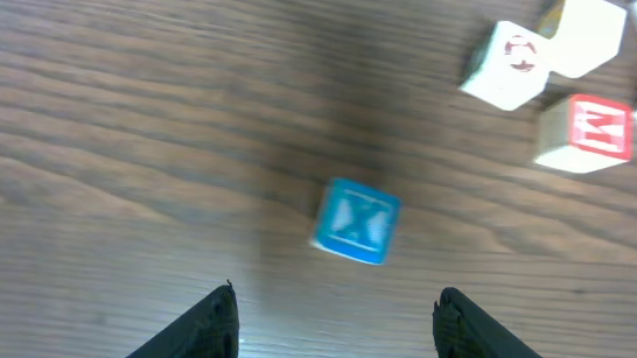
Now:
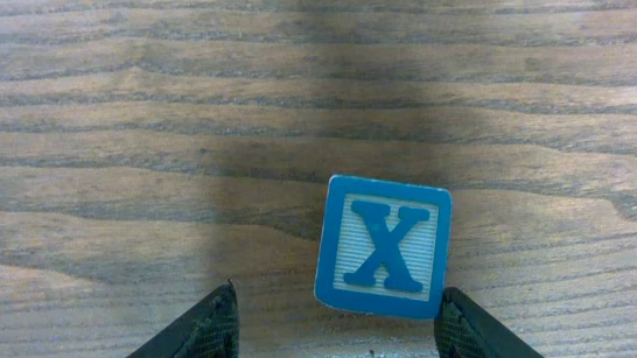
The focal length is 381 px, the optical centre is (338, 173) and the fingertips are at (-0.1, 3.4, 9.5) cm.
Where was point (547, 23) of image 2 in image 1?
[476, 120]
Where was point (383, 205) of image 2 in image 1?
[363, 199]
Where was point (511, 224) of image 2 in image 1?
[434, 234]
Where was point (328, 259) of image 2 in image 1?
[327, 220]
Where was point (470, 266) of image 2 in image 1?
[406, 254]
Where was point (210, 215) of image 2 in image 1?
[253, 190]
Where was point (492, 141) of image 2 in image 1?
[432, 182]
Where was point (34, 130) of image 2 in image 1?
[149, 114]
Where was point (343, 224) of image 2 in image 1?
[340, 203]
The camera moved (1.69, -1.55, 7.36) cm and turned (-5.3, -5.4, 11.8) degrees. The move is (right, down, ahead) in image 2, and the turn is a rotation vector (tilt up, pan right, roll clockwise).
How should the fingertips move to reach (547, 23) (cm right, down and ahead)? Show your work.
Match in image 1: (476, 120)
Lens distortion: small
Without the rotation = (476, 120) rotated by (5.3, 5.4, -11.8) degrees = (503, 48)
Disparity in x = 503 - 547 = -44 px
Pixels from centre = 503 - 338 = 165 px
Depth = (focal length · move right - pixels from centre · move ahead) / disparity = (381 · 1.69 - 165 · 7.36) / (-44) = (643.89 - 1214.4) / (-44) = -570.51 / (-44) = 13.0 cm
Right of the camera = (x - centre x) · depth / focal length = (547 - 338) · 13.0 / 381 = 7.1 cm
Down from the camera = (y - centre y) · depth / focal length = (23 - 173) · 13.0 / 381 = -5.1 cm
Offset = (right, down, depth) - fingertips = (7.1, -5.1, 13.0) - (-0.1, 3.4, 9.5) = (7.2, -8.5, 3.5) cm
Between the fingers? no
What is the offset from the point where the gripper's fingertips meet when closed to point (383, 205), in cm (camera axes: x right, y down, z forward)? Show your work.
Match in image 1: (363, 199)
Lens distortion: small
Without the rotation = (363, 199) rotated by (5.3, 5.4, -11.8) degrees = (400, 155)
Disparity in y = 155 - 205 = -50 px
Pixels from centre = 155 - 173 = -18 px
Depth = (focal length · move down - pixels from centre · move ahead) / disparity = (381 · (-1.55) - (-18) · 7.36) / (-50) = (-590.55 - (-132.48)) / (-50) = -458.07 / (-50) = 9.2 cm
Right of the camera = (x - centre x) · depth / focal length = (383 - 338) · 9.2 / 381 = 1.1 cm
Down from the camera = (y - centre y) · depth / focal length = (205 - 173) · 9.2 / 381 = 0.8 cm
Offset = (right, down, depth) - fingertips = (1.1, 0.8, 9.2) - (-0.1, 3.4, 9.5) = (1.2, -2.6, -0.3) cm
Between the fingers? no
